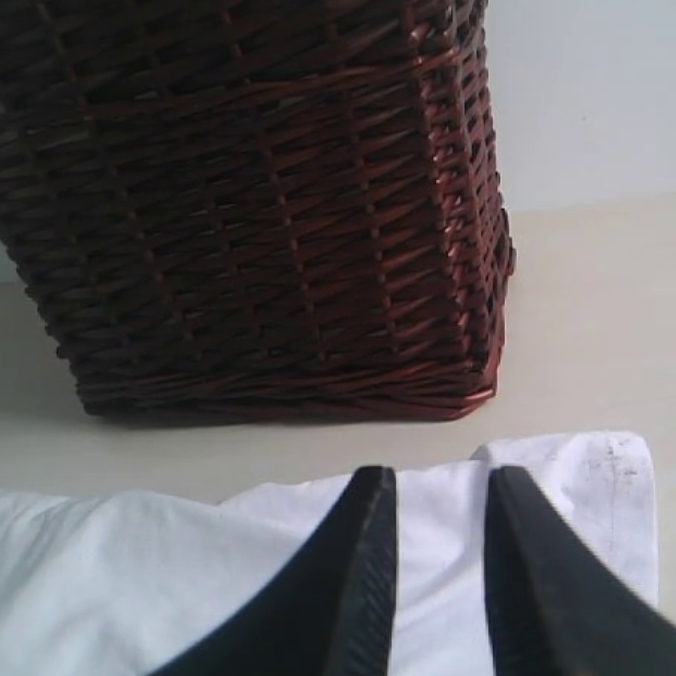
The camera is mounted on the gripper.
**Is the gripper to the left of the basket at 237,183 in the image?
[A] Yes
[B] No**
B

**How much further along its pointing direction must the tool tip go to reach the level of the basket at 237,183?
[A] 263 mm
[B] 145 mm
[C] 80 mm**
A

**In the wrist-mounted camera's picture, how far above or below the tool's aim does the basket at 237,183 appear?**
8 mm up

